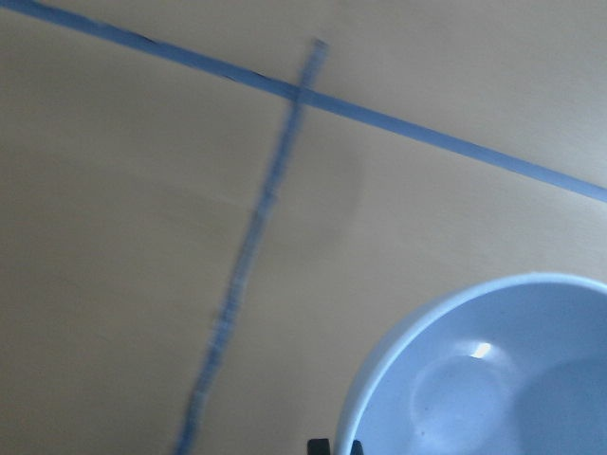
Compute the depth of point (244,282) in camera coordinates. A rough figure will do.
Point (244,282) sits about 29 cm away.
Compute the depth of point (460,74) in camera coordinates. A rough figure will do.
Point (460,74) sits about 30 cm away.
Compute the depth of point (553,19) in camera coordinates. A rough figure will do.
Point (553,19) sits about 30 cm away.
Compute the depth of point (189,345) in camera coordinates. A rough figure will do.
Point (189,345) sits about 29 cm away.
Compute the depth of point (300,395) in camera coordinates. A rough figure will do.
Point (300,395) sits about 31 cm away.
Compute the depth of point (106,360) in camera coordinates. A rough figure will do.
Point (106,360) sits about 28 cm away.
